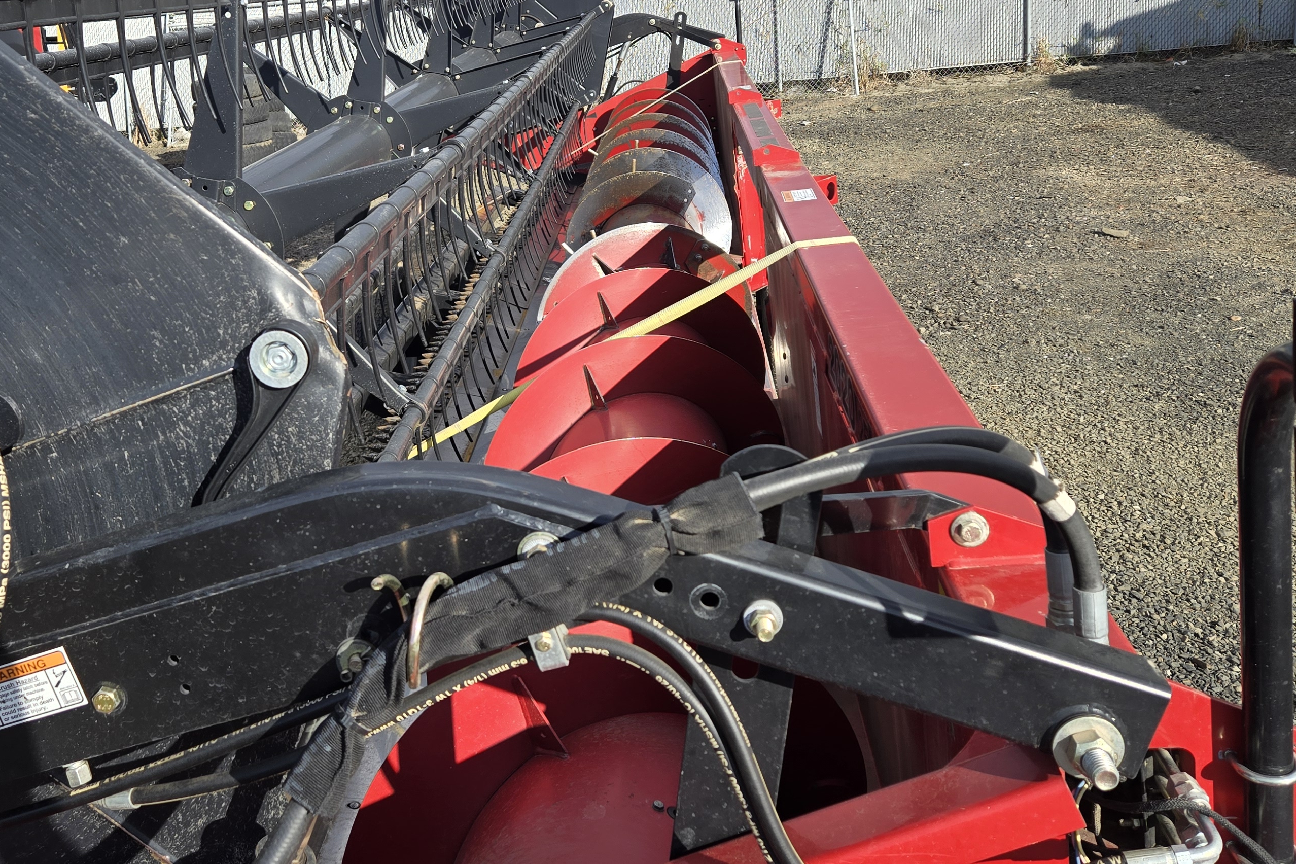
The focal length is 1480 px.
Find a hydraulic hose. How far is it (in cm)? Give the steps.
Position in the image: (966, 465)
Opposite edges: (755, 477), (1096, 550)
Size in the image = √((1096 - 755)² + (550 - 477)²) = 349 px
True size ≈ 32.8 cm
Depth = focal length · true size / size in the image = 1480 · 32.8 / 349 = 139.1 cm
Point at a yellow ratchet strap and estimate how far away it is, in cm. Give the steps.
Position in the image: (639, 331)
Opposite edges: (408, 457), (854, 238)
Size in the image = √((854 - 408)² + (457 - 238)²) = 497 px
True size ≈ 83.0 cm
Depth = focal length · true size / size in the image = 1480 · 83.0 / 497 = 247.2 cm
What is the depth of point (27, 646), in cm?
143.8
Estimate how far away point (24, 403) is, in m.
1.506
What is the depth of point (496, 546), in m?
1.387
